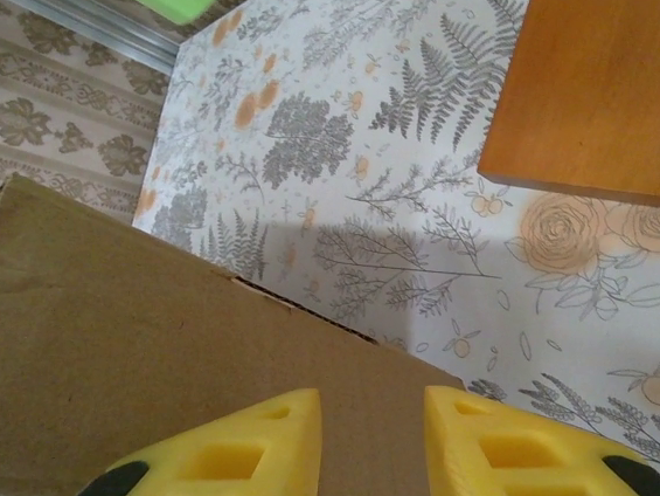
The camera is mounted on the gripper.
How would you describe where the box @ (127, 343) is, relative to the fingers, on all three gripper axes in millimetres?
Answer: 53 mm to the left, then 9 mm up, then 10 mm forward.
